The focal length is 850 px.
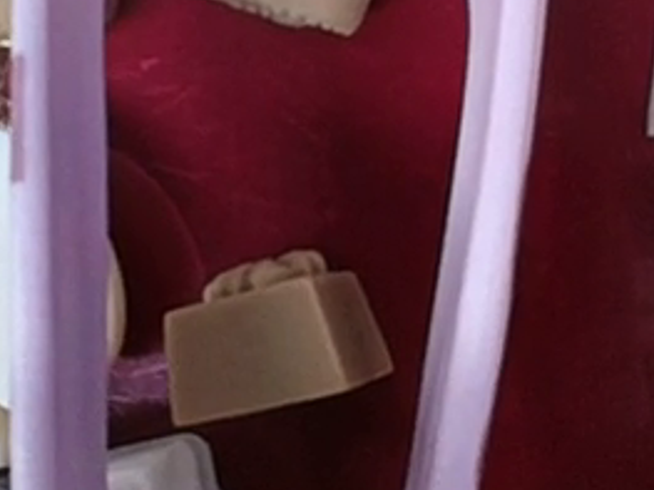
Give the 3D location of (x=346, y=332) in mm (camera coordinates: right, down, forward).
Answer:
(2, 10, 95)

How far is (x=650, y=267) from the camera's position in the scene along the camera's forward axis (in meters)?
0.101

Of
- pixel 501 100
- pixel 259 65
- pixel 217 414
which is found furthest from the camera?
pixel 259 65

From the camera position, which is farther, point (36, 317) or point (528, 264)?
point (528, 264)

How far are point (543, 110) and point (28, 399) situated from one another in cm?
7.0

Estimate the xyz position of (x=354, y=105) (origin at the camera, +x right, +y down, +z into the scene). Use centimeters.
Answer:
(0.4, -1.8, 11.0)

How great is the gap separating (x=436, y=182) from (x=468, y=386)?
44mm

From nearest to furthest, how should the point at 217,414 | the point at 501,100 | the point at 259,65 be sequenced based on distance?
the point at 501,100
the point at 217,414
the point at 259,65

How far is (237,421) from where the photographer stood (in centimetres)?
11.6

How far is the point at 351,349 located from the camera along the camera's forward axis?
9.3cm

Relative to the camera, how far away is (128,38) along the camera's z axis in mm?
116

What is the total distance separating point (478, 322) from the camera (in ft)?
0.223

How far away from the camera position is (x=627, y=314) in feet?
0.334

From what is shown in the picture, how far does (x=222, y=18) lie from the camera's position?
11.3cm

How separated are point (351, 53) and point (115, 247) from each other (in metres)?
0.044

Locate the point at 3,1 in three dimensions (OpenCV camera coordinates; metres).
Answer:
(-0.041, -0.031, 0.100)

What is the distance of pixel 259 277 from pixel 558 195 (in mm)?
39

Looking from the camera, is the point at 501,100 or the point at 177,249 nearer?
the point at 501,100

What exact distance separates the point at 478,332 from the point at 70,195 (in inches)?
1.55

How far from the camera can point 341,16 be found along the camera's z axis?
96 mm

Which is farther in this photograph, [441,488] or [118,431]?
[118,431]

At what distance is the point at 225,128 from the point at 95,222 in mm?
34

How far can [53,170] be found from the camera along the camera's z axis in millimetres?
73
